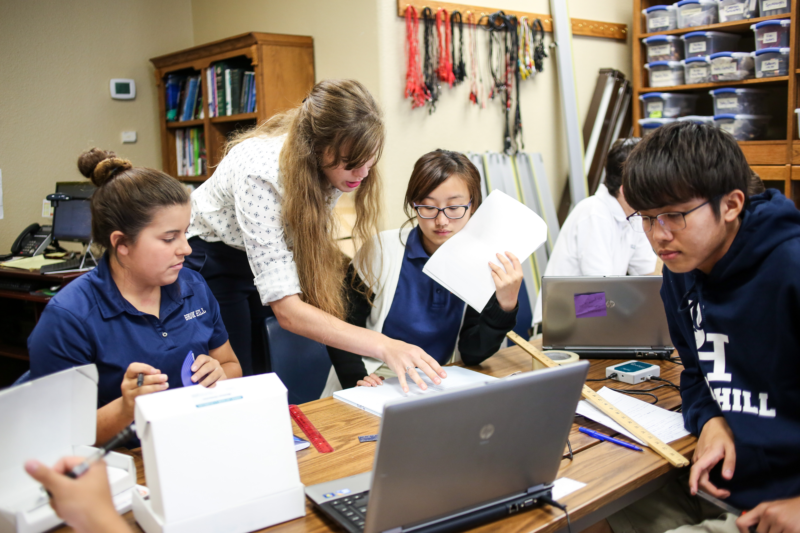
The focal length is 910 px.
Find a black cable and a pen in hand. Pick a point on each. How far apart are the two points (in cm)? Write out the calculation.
Black cable: at (430, 58), depth ≈ 338.6 cm
Pen in hand: at (103, 451), depth ≈ 130.0 cm
Gap across the image ≈ 116.3 cm
Depth gap = 338.6 - 130.0 = 208.6 cm
Distance = sqrt(gap across the image^2 + depth gap^2) = sqrt(116.3^2 + 208.6^2) = 238.8 cm
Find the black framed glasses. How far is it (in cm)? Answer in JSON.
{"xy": [664, 219], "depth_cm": 163.1}
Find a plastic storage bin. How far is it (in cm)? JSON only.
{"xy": [667, 105], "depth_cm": 391.0}
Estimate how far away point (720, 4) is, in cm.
364.6
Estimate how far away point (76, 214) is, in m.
3.56
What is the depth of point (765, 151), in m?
3.56
